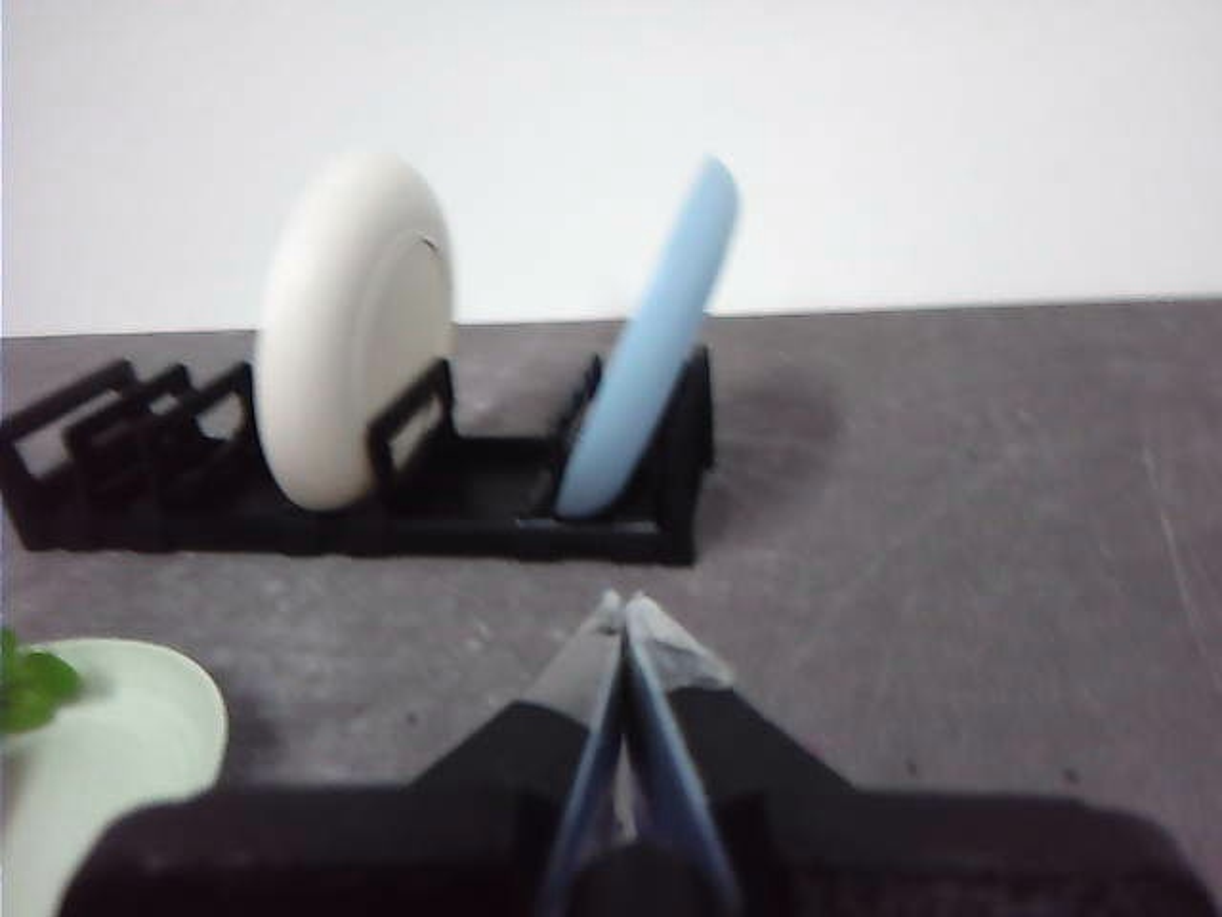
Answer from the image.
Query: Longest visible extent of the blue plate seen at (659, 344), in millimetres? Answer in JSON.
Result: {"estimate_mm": 176}
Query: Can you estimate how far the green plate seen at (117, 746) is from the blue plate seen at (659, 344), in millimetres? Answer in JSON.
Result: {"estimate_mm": 281}
